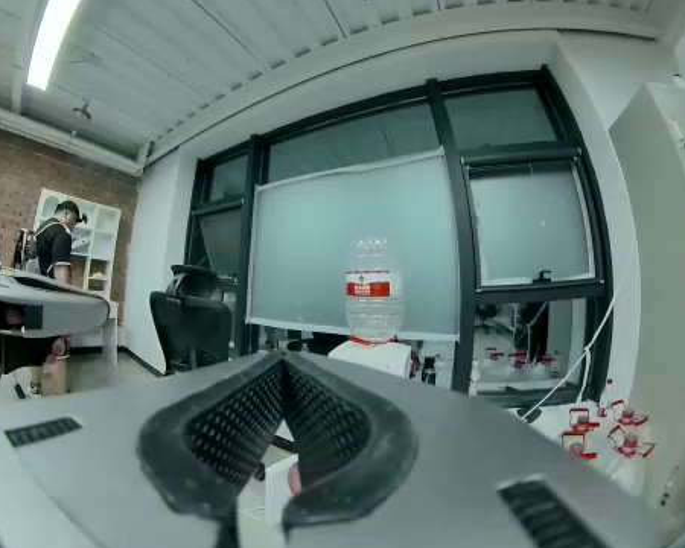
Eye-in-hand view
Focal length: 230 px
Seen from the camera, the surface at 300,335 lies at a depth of 1.83 meters.
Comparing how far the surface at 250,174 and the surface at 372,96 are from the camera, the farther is the surface at 250,174.
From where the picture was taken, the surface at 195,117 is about 1.68 meters away.
